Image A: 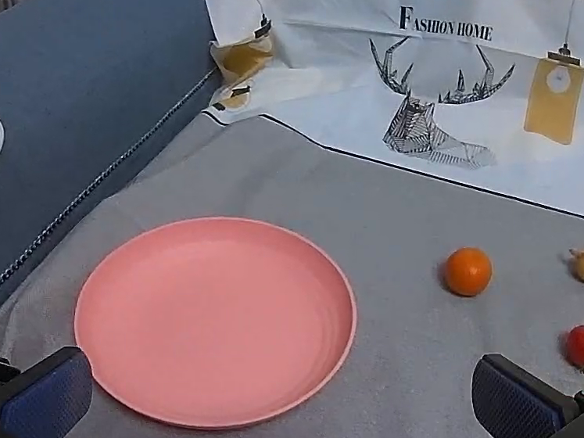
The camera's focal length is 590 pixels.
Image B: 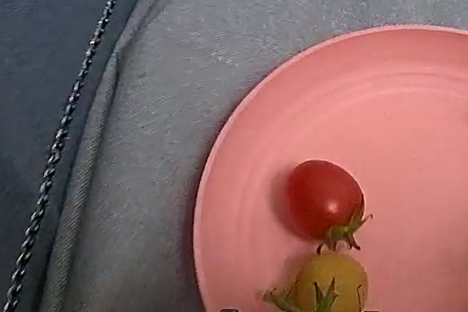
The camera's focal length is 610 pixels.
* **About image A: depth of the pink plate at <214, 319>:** 42.7 cm
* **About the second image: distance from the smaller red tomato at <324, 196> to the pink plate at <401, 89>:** 7.5 cm
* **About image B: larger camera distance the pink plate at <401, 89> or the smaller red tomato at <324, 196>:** the pink plate
